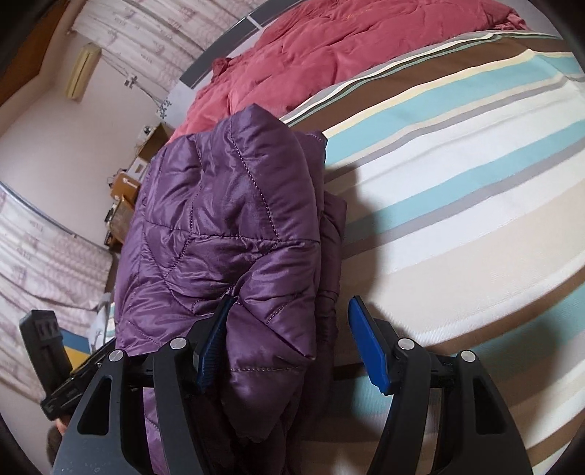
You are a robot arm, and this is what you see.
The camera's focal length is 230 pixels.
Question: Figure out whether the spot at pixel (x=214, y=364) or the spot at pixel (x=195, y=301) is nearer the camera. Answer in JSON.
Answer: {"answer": "spot at pixel (x=214, y=364)"}

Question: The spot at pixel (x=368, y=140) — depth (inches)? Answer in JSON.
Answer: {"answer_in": 6.9}

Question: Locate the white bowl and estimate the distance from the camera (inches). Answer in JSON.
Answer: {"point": null, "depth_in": null}

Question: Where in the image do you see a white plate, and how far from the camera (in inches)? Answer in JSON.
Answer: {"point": null, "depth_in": null}

